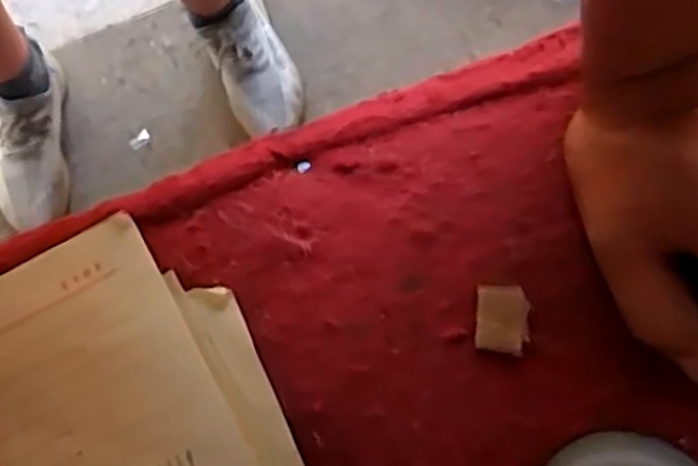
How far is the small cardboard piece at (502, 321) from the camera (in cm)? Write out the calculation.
Opposite edges: (503, 285), (503, 354)
Actual size ≈ 2.8 cm
Apparent size = 354 - 285 = 69 px
Focal length ≈ 830 px
Distance from the camera = focal length × actual size / apparent size = 830 × 2.8 / 69 = 33.7 cm
